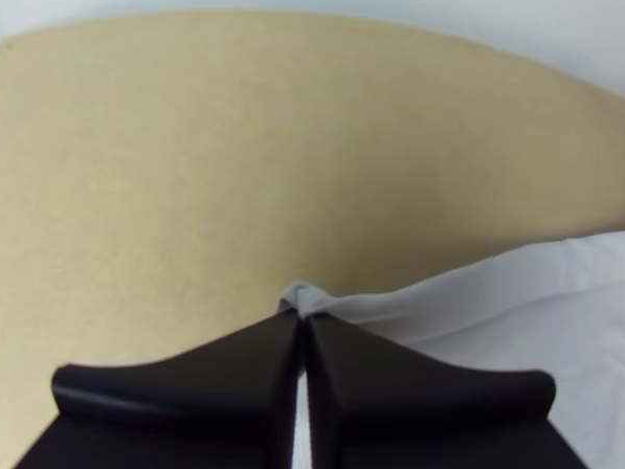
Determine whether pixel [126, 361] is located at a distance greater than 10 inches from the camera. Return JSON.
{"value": false}
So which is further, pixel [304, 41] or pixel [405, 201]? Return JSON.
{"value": "pixel [304, 41]"}
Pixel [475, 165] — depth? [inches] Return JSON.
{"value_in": 11.6}
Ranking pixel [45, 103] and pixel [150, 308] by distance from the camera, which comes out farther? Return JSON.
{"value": "pixel [45, 103]"}
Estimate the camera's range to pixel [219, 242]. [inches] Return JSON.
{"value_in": 8.5}
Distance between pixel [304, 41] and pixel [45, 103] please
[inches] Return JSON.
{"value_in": 10.2}
